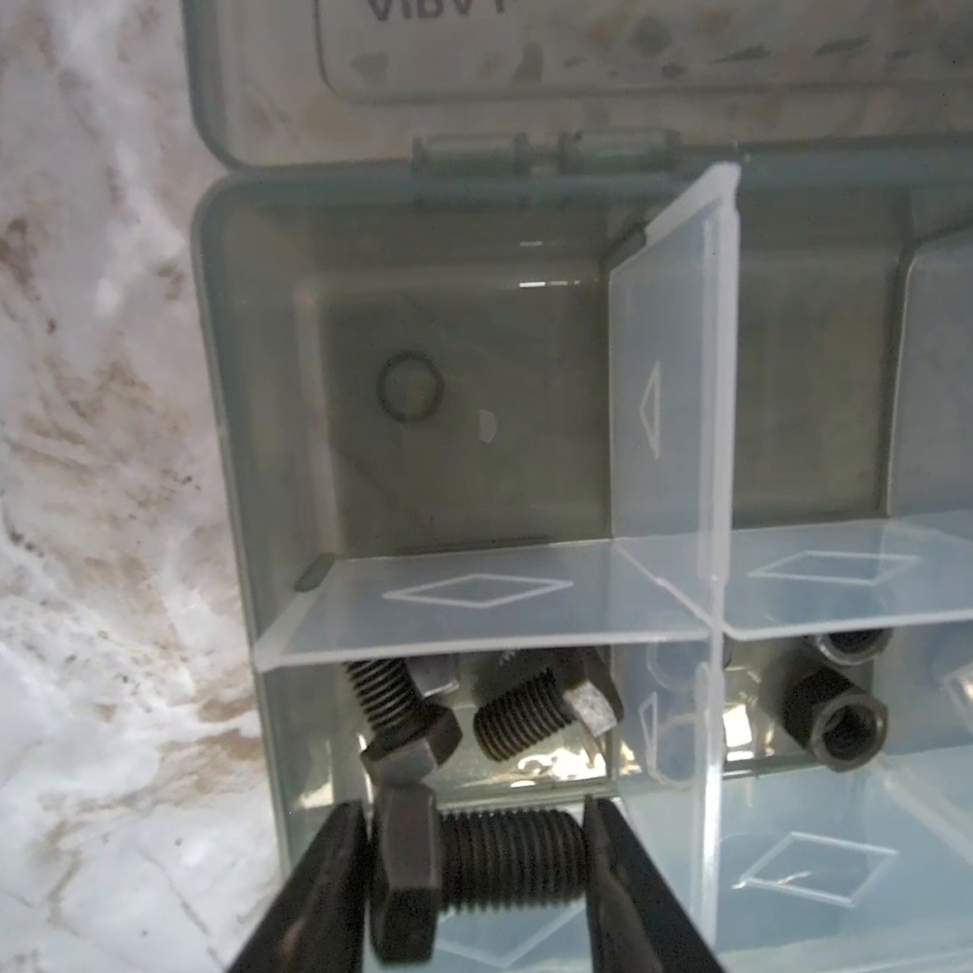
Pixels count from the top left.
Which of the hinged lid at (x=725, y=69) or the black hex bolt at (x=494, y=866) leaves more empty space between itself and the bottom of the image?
the hinged lid
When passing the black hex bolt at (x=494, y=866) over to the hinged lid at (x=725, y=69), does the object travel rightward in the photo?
yes
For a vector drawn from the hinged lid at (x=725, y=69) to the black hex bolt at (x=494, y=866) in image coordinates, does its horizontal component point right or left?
left
